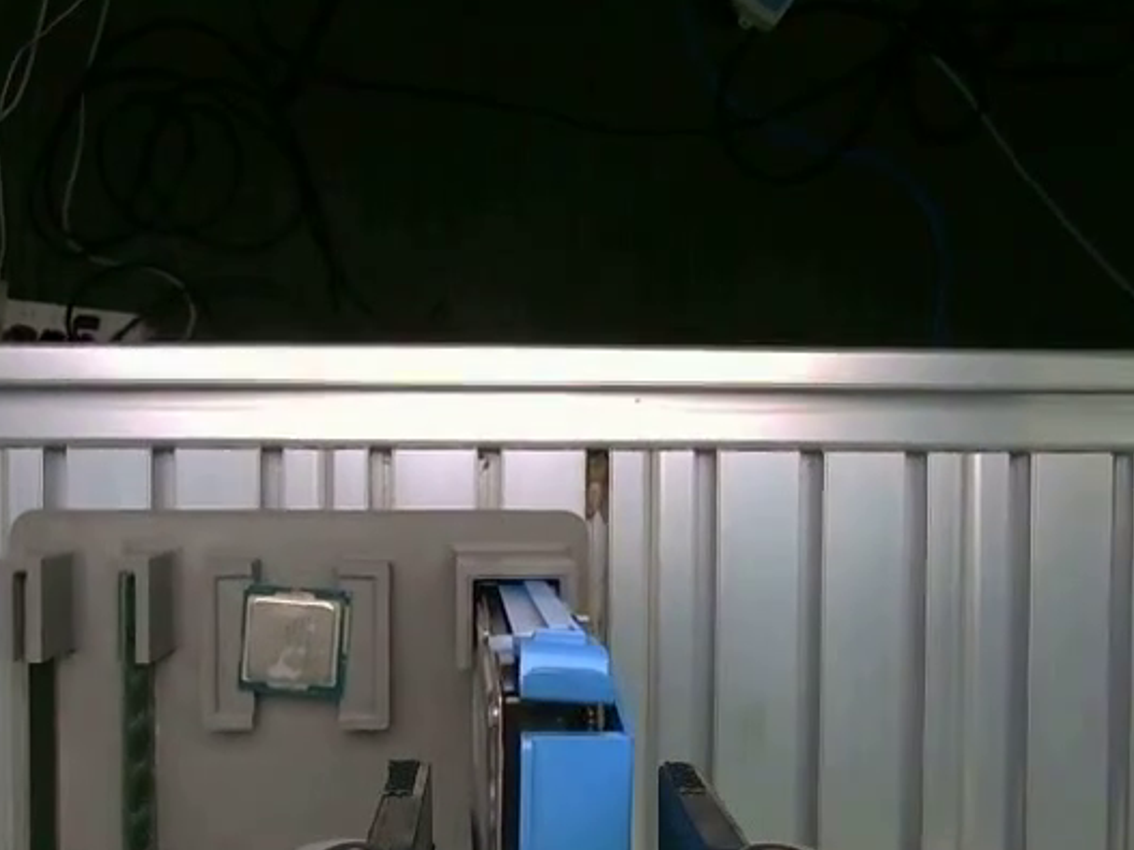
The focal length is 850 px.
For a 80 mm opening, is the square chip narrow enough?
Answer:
yes
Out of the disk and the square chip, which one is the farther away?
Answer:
square chip
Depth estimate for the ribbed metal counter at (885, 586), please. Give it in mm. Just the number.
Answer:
315
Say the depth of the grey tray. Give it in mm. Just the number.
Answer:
302
